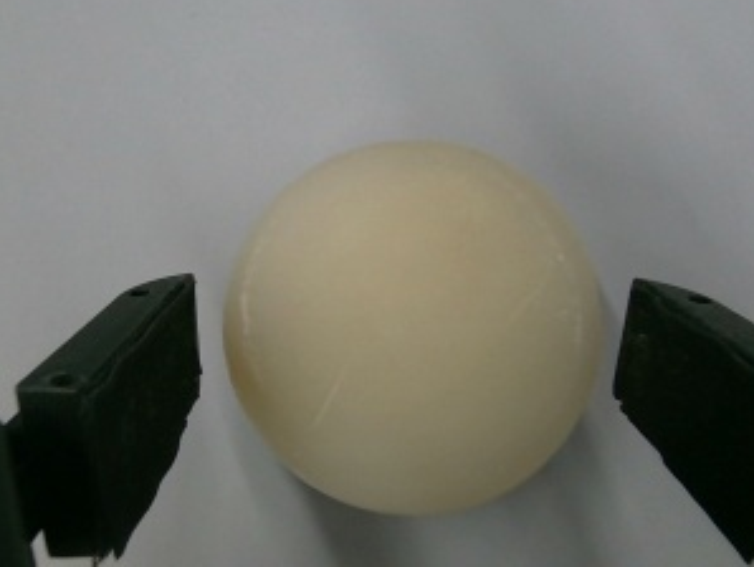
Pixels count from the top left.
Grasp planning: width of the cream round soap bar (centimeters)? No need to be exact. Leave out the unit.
7
